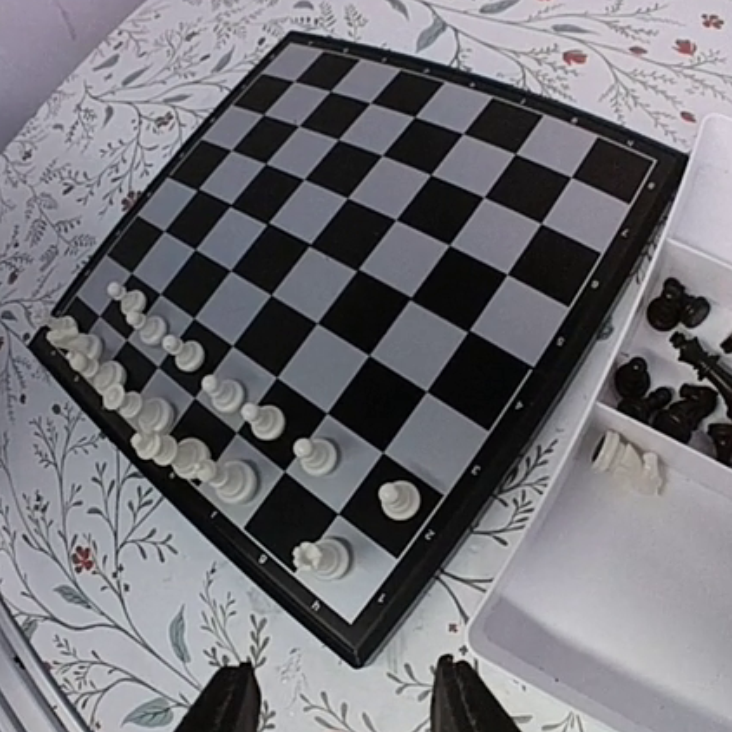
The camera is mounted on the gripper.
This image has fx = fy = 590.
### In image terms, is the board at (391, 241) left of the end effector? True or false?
false

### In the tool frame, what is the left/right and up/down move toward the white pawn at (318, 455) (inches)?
left 0.3 inches, then down 1.6 inches

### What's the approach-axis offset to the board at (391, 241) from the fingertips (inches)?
8.6 inches

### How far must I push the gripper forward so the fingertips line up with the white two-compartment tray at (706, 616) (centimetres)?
7.1 centimetres

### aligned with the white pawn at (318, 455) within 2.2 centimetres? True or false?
false

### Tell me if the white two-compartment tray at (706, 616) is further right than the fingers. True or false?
true

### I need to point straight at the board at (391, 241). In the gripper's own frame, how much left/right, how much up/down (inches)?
right 1.1 inches, then up 1.3 inches

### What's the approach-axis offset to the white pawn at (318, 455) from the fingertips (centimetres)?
14.5 centimetres

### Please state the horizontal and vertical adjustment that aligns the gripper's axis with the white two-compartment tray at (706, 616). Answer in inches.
right 5.8 inches, then down 3.0 inches

